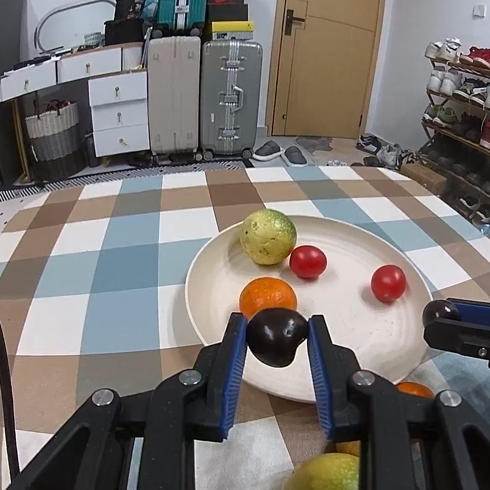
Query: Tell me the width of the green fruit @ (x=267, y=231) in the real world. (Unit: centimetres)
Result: Around 4.6 cm
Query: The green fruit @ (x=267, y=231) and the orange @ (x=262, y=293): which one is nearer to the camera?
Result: The orange
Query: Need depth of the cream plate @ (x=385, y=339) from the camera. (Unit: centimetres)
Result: Around 20.6 cm
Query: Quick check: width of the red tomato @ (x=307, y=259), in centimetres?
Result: Around 3.2 cm
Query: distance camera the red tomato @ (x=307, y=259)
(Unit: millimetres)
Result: Around 241 mm
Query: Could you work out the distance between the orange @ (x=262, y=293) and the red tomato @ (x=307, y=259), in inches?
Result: Around 2.5 in
